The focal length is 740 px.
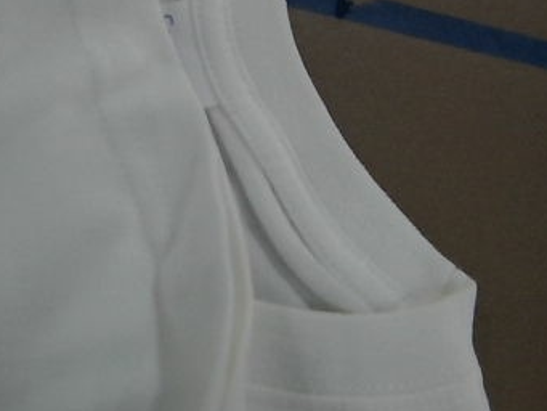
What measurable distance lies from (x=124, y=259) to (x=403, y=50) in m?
0.107

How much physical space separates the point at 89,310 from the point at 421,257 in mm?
90

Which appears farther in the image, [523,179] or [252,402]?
[523,179]

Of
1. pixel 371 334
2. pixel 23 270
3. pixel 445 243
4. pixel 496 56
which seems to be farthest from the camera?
pixel 496 56

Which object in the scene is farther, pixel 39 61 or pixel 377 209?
pixel 377 209

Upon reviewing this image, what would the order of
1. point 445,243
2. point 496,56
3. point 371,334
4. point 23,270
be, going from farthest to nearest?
1. point 496,56
2. point 445,243
3. point 371,334
4. point 23,270

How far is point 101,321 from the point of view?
16.3cm

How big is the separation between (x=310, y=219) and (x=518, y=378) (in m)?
0.074

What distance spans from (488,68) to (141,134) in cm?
11.5

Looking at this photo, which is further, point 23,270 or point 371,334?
point 371,334

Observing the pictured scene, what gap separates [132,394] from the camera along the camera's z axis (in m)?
0.163

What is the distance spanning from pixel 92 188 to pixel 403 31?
0.108 meters

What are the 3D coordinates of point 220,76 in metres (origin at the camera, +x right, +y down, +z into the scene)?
(-0.014, -0.034, 0.192)

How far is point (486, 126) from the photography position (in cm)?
22.7

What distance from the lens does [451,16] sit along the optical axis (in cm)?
23.1

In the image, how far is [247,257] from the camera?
0.604ft

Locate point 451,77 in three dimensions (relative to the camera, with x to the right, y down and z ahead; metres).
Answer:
(0.053, -0.038, 0.226)

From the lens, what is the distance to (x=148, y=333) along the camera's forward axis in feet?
0.549

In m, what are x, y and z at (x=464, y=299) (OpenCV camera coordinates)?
(0.049, 0.024, 0.200)

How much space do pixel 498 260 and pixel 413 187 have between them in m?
0.033

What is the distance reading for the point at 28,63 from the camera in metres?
0.169

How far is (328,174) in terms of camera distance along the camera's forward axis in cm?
19.9

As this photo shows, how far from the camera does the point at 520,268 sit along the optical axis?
22.1cm
